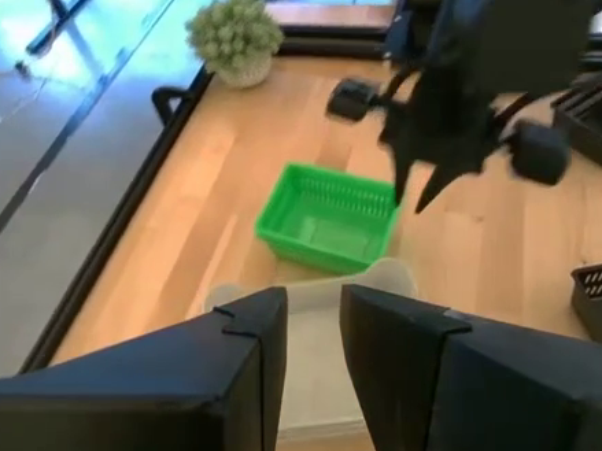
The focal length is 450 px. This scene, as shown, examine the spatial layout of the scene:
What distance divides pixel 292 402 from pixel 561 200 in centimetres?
46.2

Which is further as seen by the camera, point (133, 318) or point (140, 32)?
point (140, 32)

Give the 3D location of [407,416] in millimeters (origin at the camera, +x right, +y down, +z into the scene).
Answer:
(18, 32, 76)

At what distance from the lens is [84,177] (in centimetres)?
200.2

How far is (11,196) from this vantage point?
1.96 meters

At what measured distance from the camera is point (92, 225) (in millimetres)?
1812

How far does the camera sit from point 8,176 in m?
2.05

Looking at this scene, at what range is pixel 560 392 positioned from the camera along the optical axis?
0.148 ft

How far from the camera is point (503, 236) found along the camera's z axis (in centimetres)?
60.5

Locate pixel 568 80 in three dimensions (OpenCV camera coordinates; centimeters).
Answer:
(15.7, -8.6, 27.4)

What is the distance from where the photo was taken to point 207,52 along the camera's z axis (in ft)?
2.53

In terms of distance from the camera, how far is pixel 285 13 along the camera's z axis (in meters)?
1.00

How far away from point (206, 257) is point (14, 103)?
2.48 m

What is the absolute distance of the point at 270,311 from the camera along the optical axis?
3.15 inches

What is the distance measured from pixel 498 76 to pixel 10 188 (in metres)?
2.28

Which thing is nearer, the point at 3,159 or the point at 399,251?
the point at 399,251

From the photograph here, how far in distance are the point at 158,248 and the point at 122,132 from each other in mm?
1773

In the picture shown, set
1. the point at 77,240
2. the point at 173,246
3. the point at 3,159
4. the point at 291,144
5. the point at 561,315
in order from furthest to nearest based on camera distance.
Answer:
the point at 3,159 > the point at 77,240 > the point at 291,144 > the point at 173,246 > the point at 561,315

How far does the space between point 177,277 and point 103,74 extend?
7.663 feet

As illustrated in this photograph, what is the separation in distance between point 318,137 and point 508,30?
0.50 m

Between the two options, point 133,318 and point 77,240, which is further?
point 77,240

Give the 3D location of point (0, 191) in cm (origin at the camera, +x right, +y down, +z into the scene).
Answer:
(-142.4, -16.3, 199.1)

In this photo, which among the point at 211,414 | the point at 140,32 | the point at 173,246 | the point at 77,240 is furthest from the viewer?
the point at 140,32
